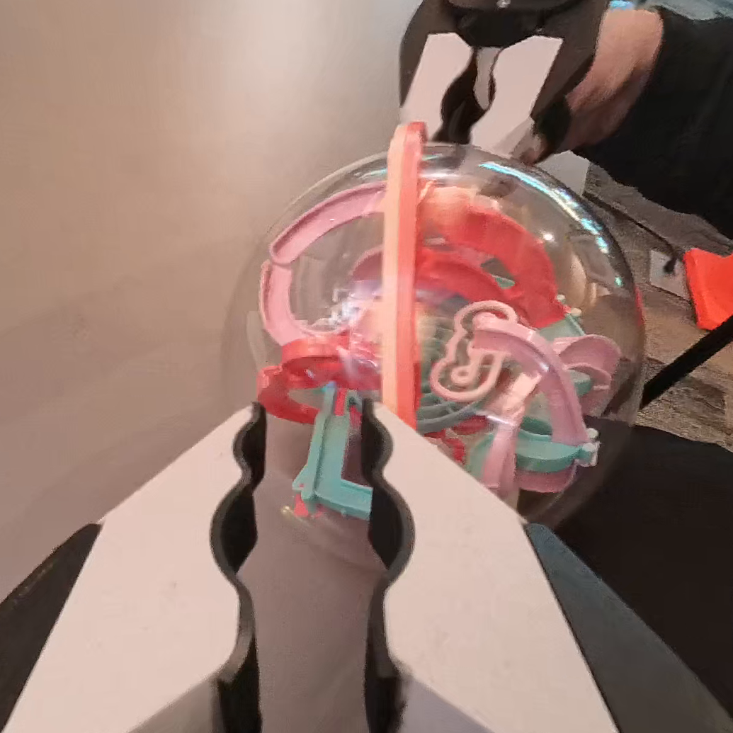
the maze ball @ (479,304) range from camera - 17 centimeters
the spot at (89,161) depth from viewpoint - 37 centimeters
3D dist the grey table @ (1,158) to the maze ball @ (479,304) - 32 centimeters
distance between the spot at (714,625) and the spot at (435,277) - 26 centimeters
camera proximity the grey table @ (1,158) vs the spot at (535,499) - the spot at (535,499)
